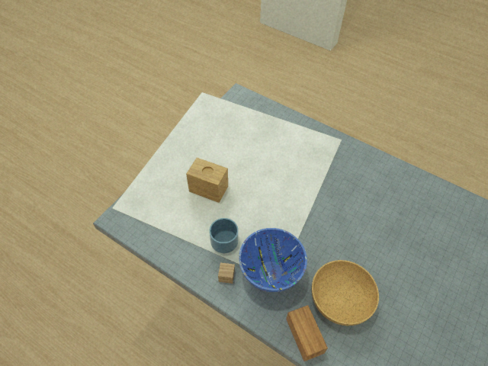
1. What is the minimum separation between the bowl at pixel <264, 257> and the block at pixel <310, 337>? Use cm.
3.8cm.
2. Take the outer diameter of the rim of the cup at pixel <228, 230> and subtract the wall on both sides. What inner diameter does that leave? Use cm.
5.3cm.
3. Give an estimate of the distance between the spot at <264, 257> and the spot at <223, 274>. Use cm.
9.2cm.
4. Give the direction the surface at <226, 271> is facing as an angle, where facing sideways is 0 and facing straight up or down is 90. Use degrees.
90 deg.
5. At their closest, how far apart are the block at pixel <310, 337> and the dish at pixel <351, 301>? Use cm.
1.5cm.
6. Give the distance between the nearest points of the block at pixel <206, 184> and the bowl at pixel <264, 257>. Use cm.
13.2cm.
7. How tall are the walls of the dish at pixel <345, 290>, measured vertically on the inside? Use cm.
3.1cm.
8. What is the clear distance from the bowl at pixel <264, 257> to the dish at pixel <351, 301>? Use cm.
2.6cm.
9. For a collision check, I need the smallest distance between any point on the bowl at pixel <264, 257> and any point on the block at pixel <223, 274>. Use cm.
2.1cm.
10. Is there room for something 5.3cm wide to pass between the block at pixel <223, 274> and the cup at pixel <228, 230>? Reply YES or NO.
NO.
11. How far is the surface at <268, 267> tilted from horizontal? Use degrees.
0 deg.
